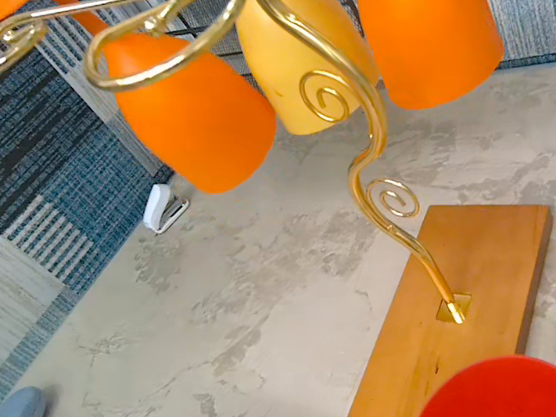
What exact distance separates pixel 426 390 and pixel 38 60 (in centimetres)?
72.1

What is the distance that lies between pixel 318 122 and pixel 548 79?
0.365 m

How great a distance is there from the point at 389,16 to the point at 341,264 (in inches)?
11.63

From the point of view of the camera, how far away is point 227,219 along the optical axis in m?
0.737

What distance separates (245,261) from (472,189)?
11.08 inches

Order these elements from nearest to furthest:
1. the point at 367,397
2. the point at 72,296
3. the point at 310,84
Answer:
the point at 310,84 < the point at 367,397 < the point at 72,296

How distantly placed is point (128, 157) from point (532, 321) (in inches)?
28.76

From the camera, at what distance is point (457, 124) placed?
0.597 metres

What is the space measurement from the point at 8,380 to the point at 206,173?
2.018ft

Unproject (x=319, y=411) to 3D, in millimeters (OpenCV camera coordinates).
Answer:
(38, 162, 454)

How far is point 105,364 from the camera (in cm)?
67.3

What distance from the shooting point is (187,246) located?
74.8 centimetres

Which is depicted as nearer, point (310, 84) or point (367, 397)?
point (310, 84)

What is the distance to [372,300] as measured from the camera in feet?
1.637

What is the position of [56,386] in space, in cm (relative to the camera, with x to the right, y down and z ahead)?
(-24.9, 19.6, 69.9)

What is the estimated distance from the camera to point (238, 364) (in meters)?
0.549

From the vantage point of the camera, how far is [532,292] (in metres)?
0.389

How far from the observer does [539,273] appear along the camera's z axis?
0.405 metres

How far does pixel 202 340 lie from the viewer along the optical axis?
0.603 meters

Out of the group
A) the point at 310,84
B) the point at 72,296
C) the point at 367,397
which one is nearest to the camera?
the point at 310,84

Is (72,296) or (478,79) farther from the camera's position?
(72,296)

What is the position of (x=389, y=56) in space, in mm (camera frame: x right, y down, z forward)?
(71, -89, 325)
